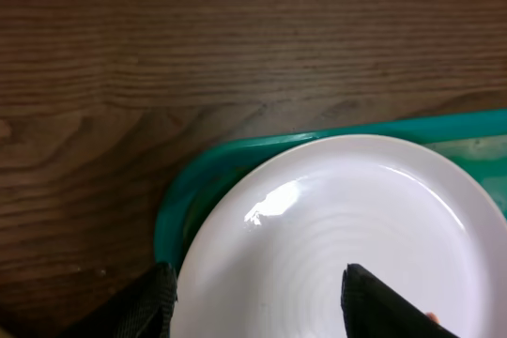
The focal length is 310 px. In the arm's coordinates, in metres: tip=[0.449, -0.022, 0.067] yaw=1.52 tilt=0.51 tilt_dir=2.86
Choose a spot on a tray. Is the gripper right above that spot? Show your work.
Tray: at (499, 142)
Going straight down, the gripper lands at: (241, 239)
Gap right in the picture: about 0.159 m
Gap up in the picture: about 0.056 m
Picture right, in the arm's axes = (cos(yaw), sin(yaw)) = (cos(1.52), sin(1.52)) = (0.051, 0.999)
Picture up, in the arm's axes = (-sin(yaw), cos(yaw)) = (-0.999, 0.051)
Move = gap right * picture right + gap up * picture up = 0.159 * (0.051, 0.999) + 0.056 * (-0.999, 0.051) = (-0.048, 0.162) m
Goal = tip + move = (0.449, -0.022) + (-0.048, 0.162) = (0.401, 0.140) m
Distance to move = sqrt((-0.048)^2 + 0.162^2) = 0.169 m
Lined up (within 0.02 m)? 0.169 >= 0.02, so no
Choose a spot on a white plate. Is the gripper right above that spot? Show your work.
White plate: at (359, 198)
Going straight down, the gripper lands at: (241, 239)
Gap right in the picture: about 0.066 m
Gap up in the picture: about 0.020 m
Picture right, in the arm's axes = (cos(yaw), sin(yaw)) = (cos(1.52), sin(1.52)) = (0.051, 0.999)
Picture up, in the arm's axes = (-sin(yaw), cos(yaw)) = (-0.999, 0.051)
Move = gap right * picture right + gap up * picture up = 0.066 * (0.051, 0.999) + 0.020 * (-0.999, 0.051) = (-0.017, 0.067) m
Goal = tip + move = (0.449, -0.022) + (-0.017, 0.067) = (0.432, 0.045) m
Distance to move = sqrt((-0.017)^2 + 0.067^2) = 0.069 m
Lined up (within 0.02 m)? 0.069 >= 0.02, so no
